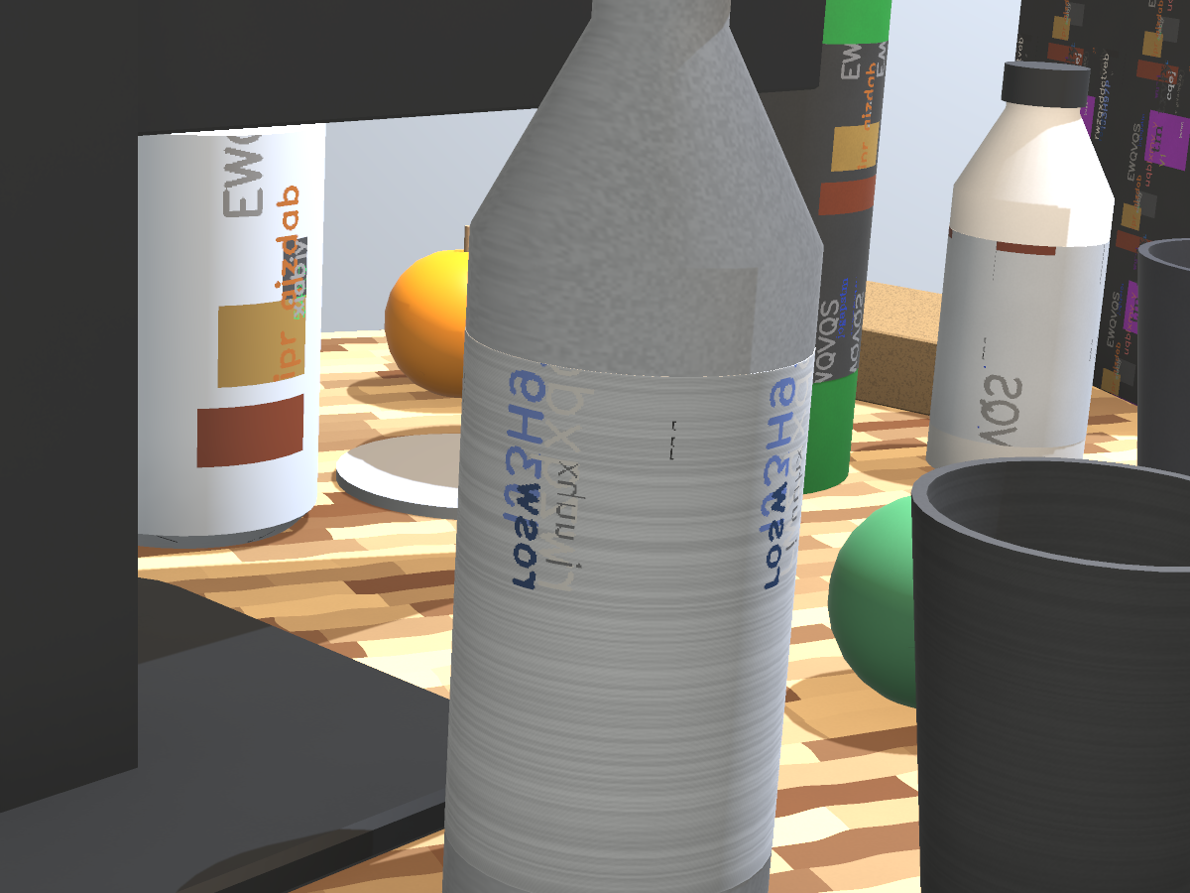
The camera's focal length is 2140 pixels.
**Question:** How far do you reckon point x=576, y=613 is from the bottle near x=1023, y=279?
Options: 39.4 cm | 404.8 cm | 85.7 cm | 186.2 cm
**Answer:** 39.4 cm

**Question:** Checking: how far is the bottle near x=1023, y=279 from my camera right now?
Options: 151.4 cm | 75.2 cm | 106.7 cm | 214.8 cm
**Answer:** 75.2 cm

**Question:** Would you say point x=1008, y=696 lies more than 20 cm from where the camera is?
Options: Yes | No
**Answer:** Yes

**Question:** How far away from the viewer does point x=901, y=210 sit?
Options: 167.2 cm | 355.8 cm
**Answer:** 355.8 cm

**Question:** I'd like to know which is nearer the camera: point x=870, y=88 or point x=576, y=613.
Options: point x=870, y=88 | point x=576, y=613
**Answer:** point x=576, y=613

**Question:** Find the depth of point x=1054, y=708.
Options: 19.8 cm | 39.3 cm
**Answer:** 39.3 cm

